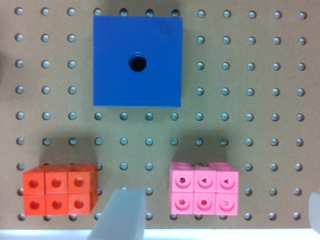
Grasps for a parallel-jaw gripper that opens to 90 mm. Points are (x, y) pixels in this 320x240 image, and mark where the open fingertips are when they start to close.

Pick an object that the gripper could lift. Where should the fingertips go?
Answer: [[65, 153], [66, 216]]

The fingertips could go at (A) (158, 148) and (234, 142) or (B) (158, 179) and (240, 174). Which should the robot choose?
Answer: B

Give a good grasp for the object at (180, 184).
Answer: [[199, 215], [200, 152]]

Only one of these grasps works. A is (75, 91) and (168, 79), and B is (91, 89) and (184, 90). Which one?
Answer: B

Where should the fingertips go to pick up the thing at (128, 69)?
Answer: [[91, 64], [184, 66]]

